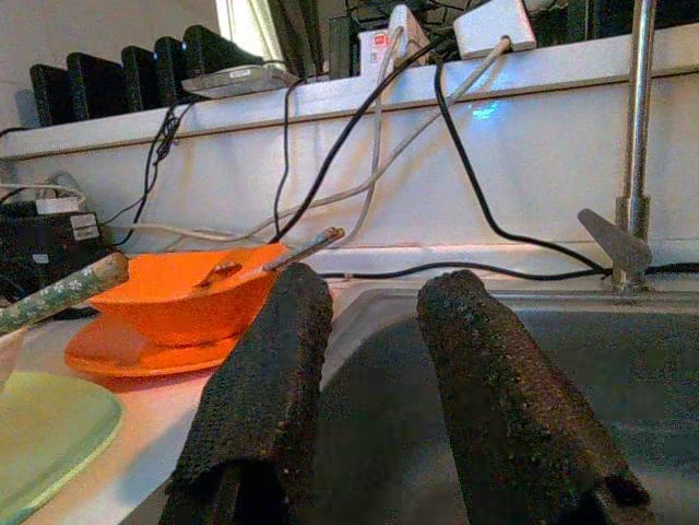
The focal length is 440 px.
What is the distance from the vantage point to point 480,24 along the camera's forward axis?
42.2cm

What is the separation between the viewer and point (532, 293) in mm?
428

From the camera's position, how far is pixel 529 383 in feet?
0.211

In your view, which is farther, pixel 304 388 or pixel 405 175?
pixel 405 175

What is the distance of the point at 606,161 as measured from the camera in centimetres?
43.0

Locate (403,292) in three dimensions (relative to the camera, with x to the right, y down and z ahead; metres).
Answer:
(0.058, 0.036, 0.453)

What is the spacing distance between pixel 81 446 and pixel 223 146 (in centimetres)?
43.1

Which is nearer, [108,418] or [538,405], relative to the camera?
[538,405]

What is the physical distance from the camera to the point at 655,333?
0.371m

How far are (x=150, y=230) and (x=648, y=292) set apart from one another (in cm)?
61.3

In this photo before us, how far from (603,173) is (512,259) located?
0.121 m

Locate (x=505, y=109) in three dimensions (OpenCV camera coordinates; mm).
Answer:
(165, -153, 455)

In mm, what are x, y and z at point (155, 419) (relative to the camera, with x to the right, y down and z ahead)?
(-113, 96, 260)

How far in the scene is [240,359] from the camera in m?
0.068

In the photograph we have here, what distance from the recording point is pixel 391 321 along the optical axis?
402 mm

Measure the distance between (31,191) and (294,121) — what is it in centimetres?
48.2

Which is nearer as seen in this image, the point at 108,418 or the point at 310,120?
the point at 108,418

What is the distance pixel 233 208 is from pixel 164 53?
0.873ft

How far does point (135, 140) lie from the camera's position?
0.619 meters

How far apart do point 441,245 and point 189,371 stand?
30.1 centimetres

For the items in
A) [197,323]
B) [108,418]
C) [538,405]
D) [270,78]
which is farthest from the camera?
[270,78]

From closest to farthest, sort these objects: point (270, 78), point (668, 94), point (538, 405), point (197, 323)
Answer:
1. point (538, 405)
2. point (197, 323)
3. point (668, 94)
4. point (270, 78)

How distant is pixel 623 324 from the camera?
0.378 m
